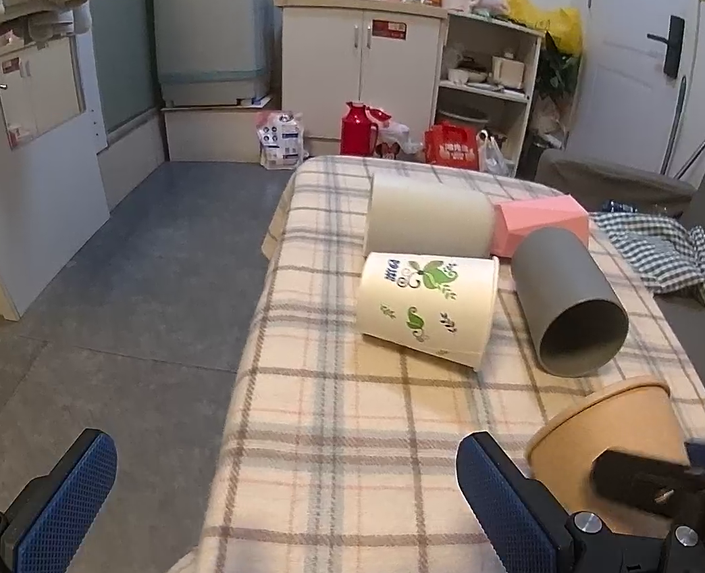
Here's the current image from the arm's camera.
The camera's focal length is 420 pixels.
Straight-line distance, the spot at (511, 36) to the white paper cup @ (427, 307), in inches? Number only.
83.8
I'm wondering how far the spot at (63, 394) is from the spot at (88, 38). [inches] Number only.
47.1
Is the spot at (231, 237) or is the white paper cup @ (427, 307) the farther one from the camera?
spot at (231, 237)
